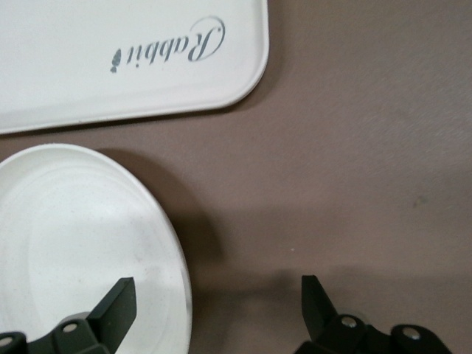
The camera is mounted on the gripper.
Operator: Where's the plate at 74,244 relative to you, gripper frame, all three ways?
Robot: 4 inches left; 0 inches up; 2 inches forward
